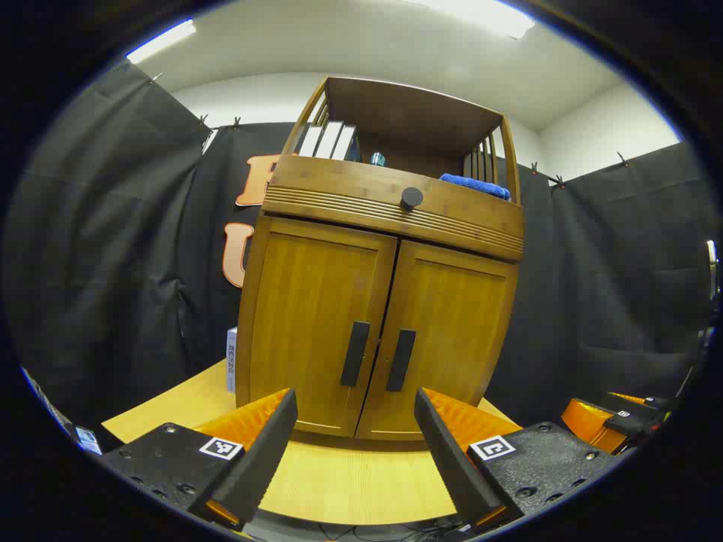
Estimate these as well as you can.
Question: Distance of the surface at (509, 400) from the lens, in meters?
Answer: 0.844 m

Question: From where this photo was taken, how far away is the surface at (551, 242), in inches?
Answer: 35.6 in

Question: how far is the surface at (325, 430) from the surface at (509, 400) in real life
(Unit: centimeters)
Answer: 94.1 cm

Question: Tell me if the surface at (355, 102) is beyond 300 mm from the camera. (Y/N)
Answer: Y

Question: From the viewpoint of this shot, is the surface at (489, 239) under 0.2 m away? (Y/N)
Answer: N

